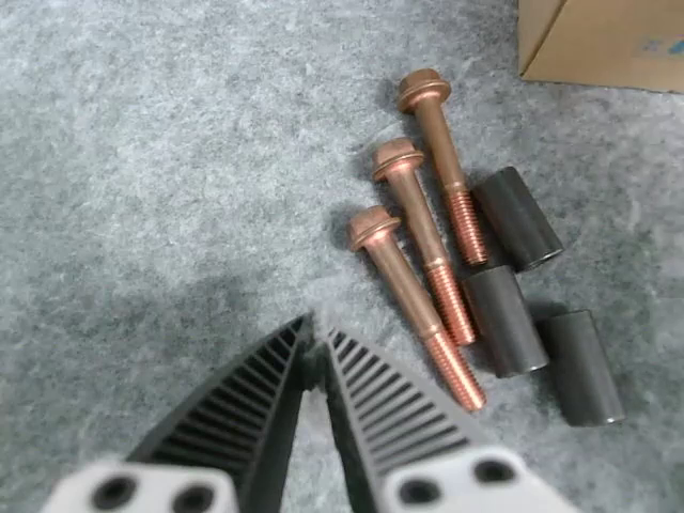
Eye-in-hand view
dist pixel x=673, y=483 to pixel x=248, y=216 (cm):
16.1
camera-to-pixel x=119, y=202 distance (cm):
17.6
pixel x=248, y=62 depth value (cm):
19.2
